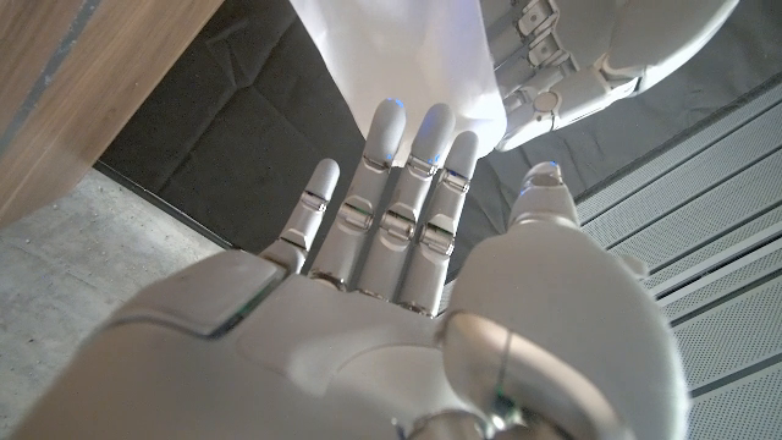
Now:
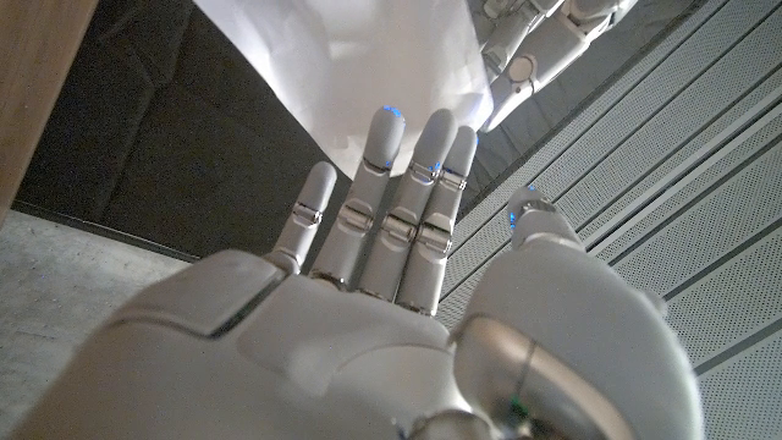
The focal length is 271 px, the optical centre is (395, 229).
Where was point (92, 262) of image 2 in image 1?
[140, 227]
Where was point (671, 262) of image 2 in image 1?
[703, 355]
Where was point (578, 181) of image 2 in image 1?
[607, 250]
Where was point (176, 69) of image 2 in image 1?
[258, 75]
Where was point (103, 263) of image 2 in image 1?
[149, 231]
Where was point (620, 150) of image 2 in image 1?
[654, 228]
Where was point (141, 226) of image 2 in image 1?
[190, 204]
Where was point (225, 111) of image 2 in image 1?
[288, 118]
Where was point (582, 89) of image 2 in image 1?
[620, 158]
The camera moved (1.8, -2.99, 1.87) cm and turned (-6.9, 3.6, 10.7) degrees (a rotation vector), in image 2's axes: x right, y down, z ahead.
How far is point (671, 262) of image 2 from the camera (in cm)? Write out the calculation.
Match in image 1: (703, 355)
Lens distortion: small, but non-square pixels can throw off triangulation
Depth ≈ 101.8 cm
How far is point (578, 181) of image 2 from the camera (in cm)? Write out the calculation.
Match in image 1: (607, 250)
Lens distortion: small
Without the rotation = (607, 250) rotated by (6.9, -3.6, -10.7) degrees = (579, 181)
Parallax in x = 579 − 578 = 1 px, too small to triangulate
Depth ≈ 130.8 cm
